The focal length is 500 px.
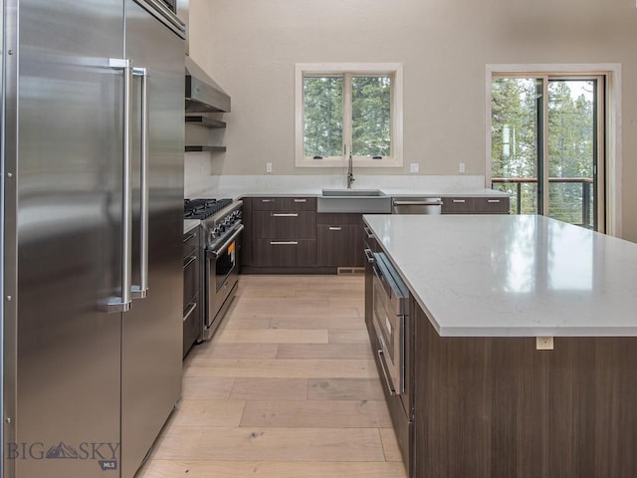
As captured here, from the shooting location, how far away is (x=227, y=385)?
2.69 m

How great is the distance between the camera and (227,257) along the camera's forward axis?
3.88 meters

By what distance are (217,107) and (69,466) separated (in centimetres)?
342

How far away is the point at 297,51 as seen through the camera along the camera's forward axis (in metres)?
5.89

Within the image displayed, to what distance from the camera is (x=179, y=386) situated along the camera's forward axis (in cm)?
241

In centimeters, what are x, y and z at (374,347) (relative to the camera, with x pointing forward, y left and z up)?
(284, -32, -62)

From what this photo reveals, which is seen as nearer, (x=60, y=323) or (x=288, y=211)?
(x=60, y=323)

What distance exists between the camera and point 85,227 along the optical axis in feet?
4.33

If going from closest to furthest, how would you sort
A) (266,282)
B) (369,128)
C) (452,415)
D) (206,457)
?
(452,415) < (206,457) < (266,282) < (369,128)

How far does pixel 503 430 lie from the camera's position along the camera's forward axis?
4.75 feet

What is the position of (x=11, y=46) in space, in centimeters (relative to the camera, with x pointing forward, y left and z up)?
(101, 62, 39)

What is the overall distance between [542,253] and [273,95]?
460 centimetres

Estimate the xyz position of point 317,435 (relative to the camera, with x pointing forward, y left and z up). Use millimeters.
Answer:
(2176, 7, -863)

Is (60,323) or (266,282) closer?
(60,323)

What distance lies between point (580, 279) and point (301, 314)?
2.73 meters

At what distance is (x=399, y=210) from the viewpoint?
17.3 ft

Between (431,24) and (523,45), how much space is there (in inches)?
44.2

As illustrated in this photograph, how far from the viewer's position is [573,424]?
143 centimetres

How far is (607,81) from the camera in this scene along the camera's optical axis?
6.04 meters

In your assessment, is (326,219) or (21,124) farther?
(326,219)

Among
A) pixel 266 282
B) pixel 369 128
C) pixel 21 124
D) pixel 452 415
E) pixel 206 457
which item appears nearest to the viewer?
pixel 21 124

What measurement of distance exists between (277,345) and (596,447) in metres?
2.19

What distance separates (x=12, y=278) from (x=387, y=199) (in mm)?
4530
